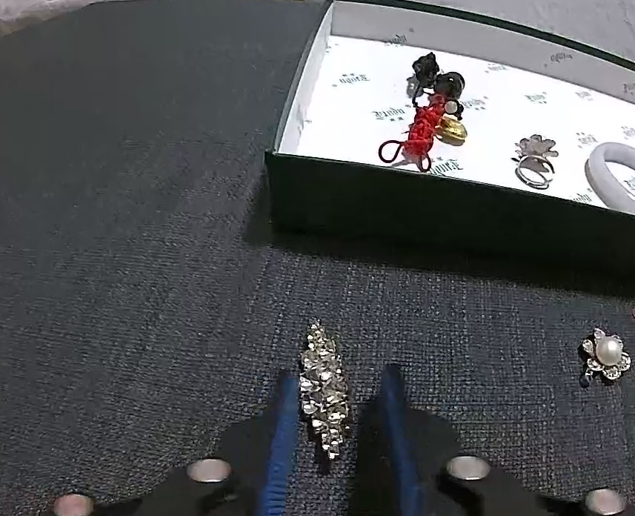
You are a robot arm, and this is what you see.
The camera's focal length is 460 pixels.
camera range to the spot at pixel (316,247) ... 17 centimetres
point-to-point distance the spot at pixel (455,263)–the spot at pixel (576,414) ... 7 centimetres
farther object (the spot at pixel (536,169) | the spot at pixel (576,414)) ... The spot at pixel (536,169)
